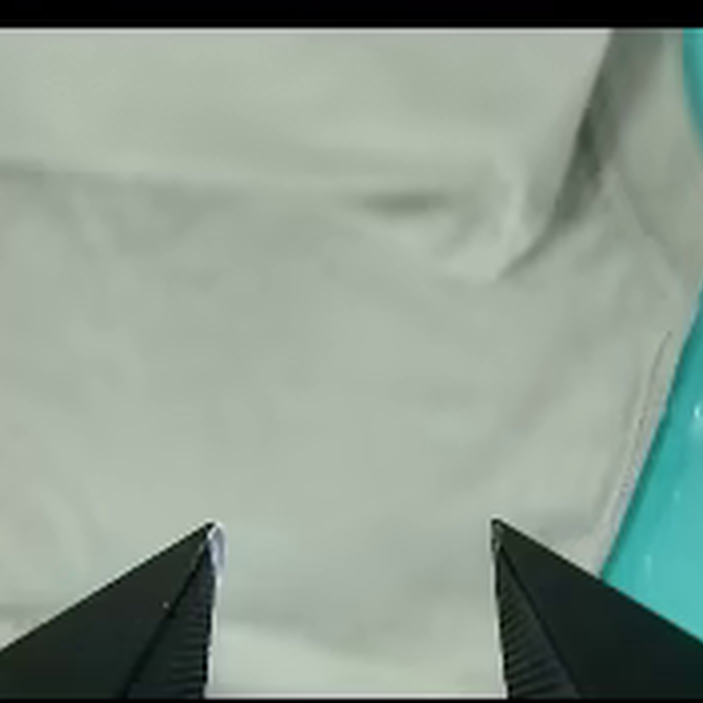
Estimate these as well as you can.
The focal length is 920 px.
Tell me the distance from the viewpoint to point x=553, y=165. around 0.287 m
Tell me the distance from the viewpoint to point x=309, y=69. around 0.291 m
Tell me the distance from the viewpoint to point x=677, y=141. around 0.283 m
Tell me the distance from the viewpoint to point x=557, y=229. around 0.296 m
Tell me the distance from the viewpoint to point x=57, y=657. around 0.108 m
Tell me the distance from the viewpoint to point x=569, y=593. around 0.140 m
